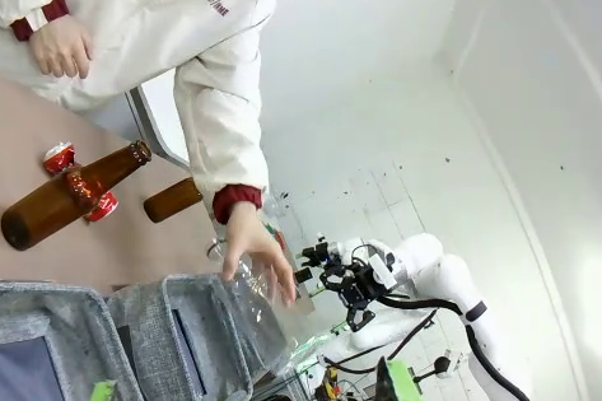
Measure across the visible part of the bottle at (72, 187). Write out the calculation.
Real size ≈ 5.3 cm
Endpoints: (62, 171), (89, 212)
Apparent size = √((89 − 62)² + (212 − 171)²) = 49 px
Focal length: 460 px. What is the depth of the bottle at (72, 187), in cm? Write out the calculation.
Distance = focal length × real size / apparent size = 460 × 5.3 / 49 = 49.8 cm
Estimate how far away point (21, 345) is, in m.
0.433
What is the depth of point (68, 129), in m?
0.728
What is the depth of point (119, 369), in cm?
48.1
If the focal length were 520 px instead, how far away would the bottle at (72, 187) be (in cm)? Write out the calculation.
Distance = focal length × real size / apparent size = 520 × 5.3 / 49 = 56.2 cm
